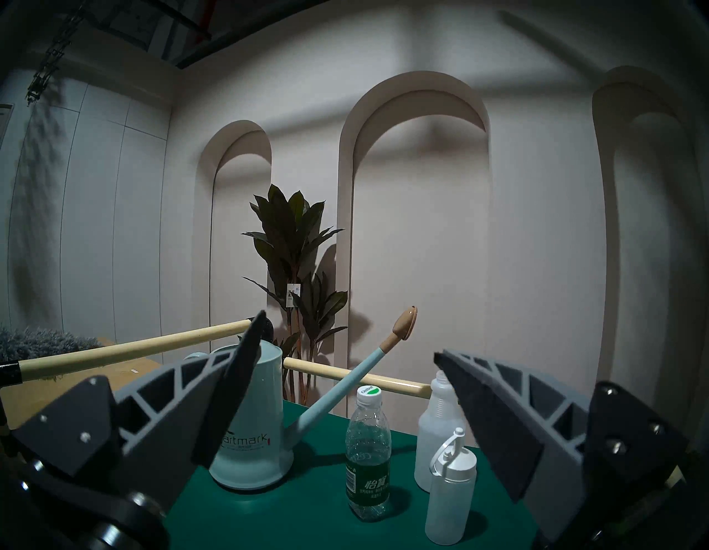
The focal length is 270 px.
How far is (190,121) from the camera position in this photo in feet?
6.740

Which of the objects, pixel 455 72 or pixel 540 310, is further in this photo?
pixel 455 72

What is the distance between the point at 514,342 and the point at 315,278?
1.034 metres

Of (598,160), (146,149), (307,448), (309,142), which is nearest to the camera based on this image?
(307,448)

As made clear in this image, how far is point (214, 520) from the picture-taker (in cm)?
29.5

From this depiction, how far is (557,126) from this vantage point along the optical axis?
1061 mm

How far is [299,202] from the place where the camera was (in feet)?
4.179

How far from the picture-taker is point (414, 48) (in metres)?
1.324

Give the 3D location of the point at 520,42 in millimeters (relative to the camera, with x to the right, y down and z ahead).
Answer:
(872, -1188, 1097)

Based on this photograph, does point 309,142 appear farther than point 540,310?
Yes

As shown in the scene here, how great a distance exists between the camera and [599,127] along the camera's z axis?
111.6 centimetres

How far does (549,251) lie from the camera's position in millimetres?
1097

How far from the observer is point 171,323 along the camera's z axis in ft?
7.067

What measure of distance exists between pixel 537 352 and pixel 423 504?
1062 millimetres

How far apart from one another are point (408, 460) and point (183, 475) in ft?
1.636

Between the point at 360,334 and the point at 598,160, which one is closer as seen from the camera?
the point at 598,160

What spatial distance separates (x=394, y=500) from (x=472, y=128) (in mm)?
1649

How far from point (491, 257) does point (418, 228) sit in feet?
1.476

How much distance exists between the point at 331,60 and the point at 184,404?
2003 millimetres

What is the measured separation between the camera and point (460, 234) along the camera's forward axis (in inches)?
55.85

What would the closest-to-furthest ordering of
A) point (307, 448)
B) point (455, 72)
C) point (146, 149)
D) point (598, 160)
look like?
1. point (307, 448)
2. point (598, 160)
3. point (455, 72)
4. point (146, 149)

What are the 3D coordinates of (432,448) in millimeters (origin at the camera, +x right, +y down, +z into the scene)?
(118, 249, 363)

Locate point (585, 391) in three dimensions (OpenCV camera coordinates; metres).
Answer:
(1.049, 0.523, 1.020)
